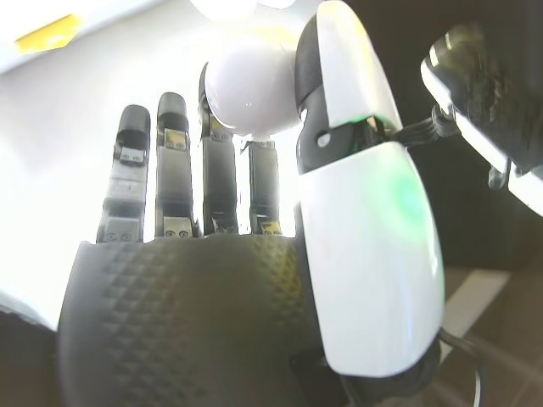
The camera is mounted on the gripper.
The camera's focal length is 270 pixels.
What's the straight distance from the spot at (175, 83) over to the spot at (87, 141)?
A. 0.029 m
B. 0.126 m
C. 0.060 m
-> B
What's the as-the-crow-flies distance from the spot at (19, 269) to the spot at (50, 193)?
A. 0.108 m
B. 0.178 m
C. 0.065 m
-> A
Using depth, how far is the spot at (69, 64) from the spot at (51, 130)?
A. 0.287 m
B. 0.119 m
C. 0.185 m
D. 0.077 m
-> D
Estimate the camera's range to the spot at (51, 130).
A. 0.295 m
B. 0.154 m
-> A
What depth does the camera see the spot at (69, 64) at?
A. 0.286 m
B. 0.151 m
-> A
